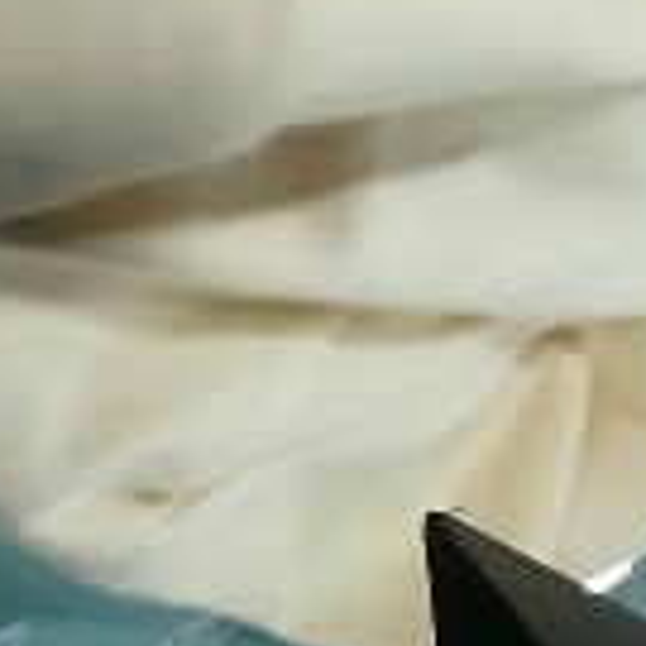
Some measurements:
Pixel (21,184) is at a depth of 15.6 centimeters.
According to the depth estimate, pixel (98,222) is 17.3 centimeters from the camera.
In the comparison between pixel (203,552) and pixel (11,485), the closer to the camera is pixel (11,485).
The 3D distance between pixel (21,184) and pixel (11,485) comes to 5.2 centimeters.
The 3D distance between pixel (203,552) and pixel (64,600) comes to 3.5 centimeters.
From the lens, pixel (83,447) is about 18.9 centimeters away.
